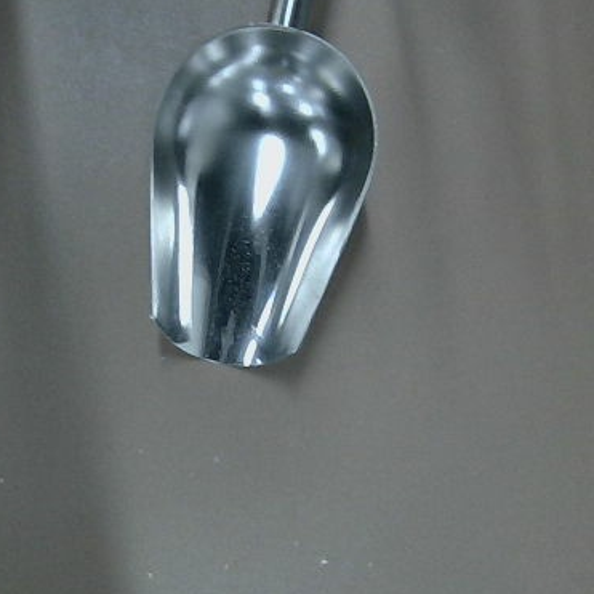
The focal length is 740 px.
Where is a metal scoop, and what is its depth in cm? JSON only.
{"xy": [253, 232], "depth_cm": 33.0}
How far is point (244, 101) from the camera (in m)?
0.324
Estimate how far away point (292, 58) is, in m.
0.322
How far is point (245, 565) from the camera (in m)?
0.347
